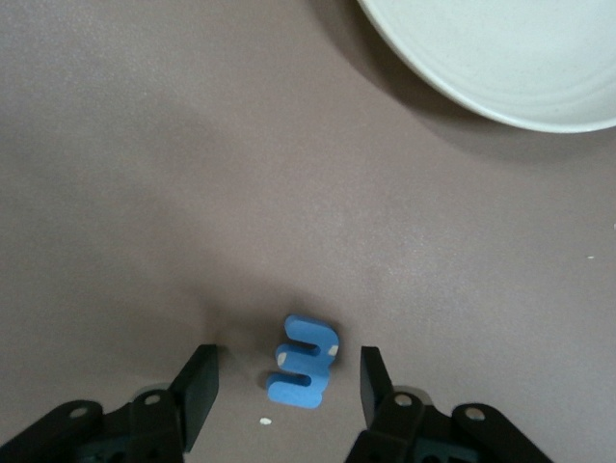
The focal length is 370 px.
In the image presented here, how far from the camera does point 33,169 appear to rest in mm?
138

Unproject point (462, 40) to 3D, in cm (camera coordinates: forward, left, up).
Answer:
(15.8, -6.6, 8.1)

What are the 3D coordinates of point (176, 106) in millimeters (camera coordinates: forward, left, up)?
(144, 51, 48)

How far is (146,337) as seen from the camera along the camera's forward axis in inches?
5.93

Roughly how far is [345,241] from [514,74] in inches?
4.13

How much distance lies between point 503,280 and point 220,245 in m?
0.13

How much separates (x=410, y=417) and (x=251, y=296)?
0.08 m

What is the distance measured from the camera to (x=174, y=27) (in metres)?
0.14

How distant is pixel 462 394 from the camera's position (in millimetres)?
179

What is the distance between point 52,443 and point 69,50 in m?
0.13

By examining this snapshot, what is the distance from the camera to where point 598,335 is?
0.19m

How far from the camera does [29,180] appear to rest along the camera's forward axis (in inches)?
5.42

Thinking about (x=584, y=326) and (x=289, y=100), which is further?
(x=584, y=326)

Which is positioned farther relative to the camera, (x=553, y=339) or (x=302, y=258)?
(x=553, y=339)

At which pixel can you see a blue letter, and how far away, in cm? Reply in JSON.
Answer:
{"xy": [304, 362], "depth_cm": 15.5}

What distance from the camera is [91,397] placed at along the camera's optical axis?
5.86 inches

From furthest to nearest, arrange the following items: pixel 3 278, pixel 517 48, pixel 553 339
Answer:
pixel 553 339 > pixel 517 48 > pixel 3 278

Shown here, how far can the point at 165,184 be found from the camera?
5.77 inches
